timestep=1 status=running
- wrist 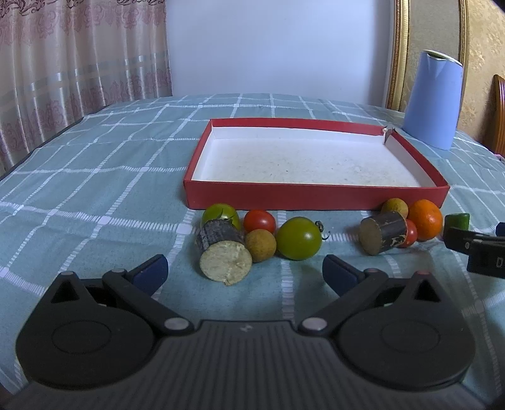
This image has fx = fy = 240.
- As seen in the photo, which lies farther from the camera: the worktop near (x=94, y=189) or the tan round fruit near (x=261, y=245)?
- The worktop
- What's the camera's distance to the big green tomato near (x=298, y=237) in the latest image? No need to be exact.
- 17 centimetres
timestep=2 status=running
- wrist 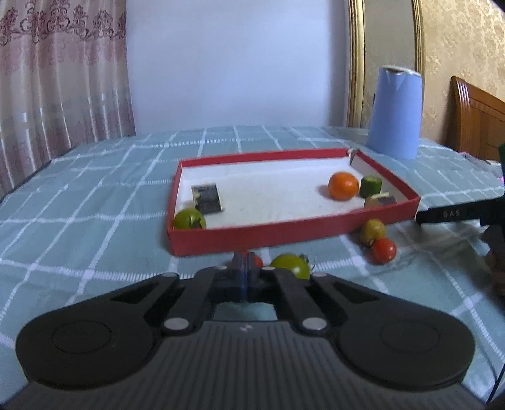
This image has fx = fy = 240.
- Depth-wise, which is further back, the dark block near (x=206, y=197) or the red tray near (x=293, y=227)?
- The dark block
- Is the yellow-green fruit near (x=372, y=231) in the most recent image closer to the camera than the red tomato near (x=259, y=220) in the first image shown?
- Nope
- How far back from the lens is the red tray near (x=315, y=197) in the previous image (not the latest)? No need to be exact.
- 22 centimetres
